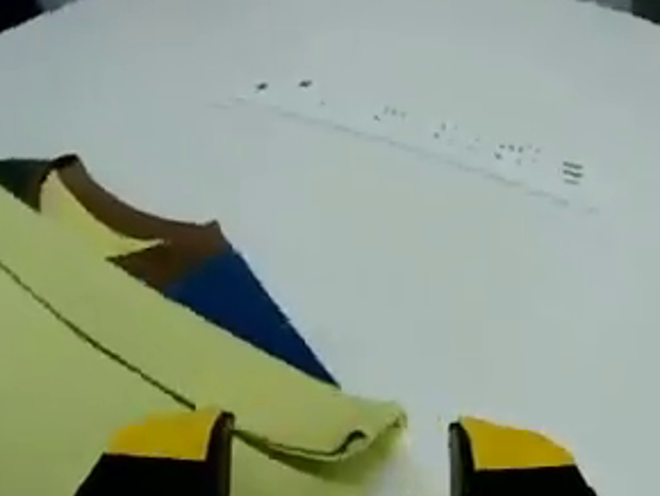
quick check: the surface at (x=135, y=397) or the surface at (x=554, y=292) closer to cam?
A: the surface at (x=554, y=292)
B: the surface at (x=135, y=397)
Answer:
B
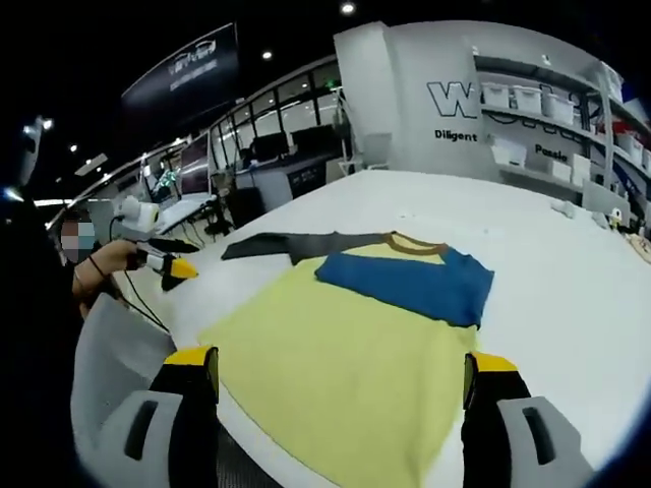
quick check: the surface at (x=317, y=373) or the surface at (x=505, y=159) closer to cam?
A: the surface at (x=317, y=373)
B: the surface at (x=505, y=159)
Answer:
A
